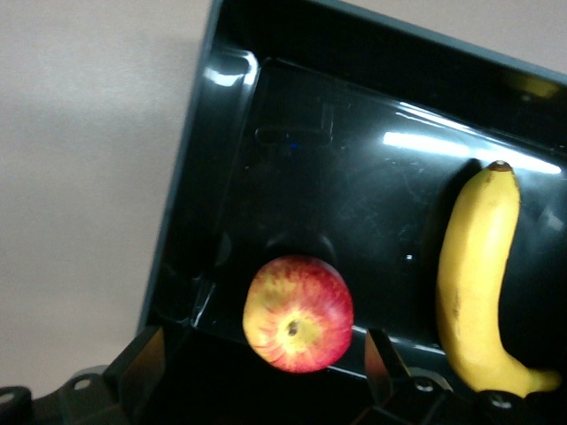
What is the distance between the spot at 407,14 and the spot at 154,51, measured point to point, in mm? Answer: 174 millimeters
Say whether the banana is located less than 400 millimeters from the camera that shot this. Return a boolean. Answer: True
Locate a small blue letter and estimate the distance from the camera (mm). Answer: I'd need a view that shows the small blue letter, and this one doesn't.
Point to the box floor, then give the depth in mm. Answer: 336,196, 256 millimeters
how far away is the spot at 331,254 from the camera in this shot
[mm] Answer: 267 millimeters
